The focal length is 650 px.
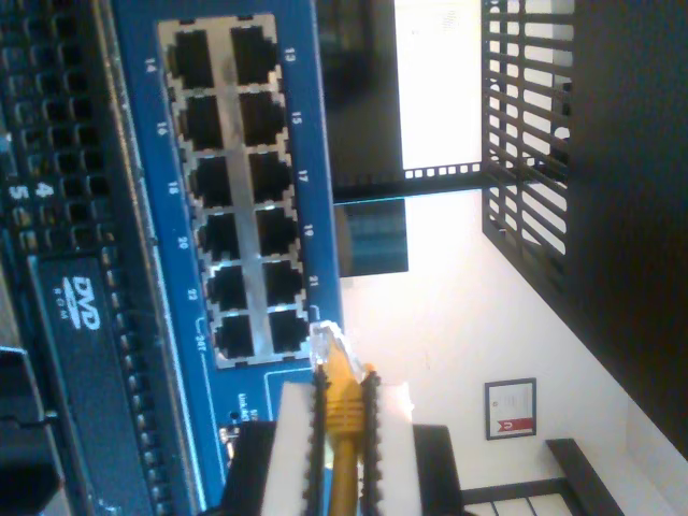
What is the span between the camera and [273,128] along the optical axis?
0.16 m

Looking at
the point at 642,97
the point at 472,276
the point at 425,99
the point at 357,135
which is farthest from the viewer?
the point at 472,276

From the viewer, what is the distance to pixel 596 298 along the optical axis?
1.253 feet

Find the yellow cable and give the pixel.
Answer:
(341, 403)

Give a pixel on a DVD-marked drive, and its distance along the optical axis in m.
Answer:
(85,354), 0.160 m

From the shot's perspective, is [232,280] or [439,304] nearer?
[232,280]

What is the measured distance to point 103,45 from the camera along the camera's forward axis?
0.14 meters

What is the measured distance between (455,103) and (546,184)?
29.89 inches

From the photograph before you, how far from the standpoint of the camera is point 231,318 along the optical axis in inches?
6.84

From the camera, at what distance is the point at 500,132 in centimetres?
53.8

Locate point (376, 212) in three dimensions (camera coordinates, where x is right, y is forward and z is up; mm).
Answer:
(111, 2915, 192)

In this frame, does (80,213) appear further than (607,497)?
No

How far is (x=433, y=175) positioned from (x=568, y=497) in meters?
3.42

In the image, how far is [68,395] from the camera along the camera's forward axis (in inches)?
6.45

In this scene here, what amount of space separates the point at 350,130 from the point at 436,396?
2810mm

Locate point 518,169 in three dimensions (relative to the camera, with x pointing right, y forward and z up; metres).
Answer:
(0.127, 0.501, 0.066)

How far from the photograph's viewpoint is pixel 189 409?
7.05 inches

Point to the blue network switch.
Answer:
(230, 182)

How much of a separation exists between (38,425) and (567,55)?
13.49 inches

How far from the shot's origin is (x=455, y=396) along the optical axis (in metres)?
3.69
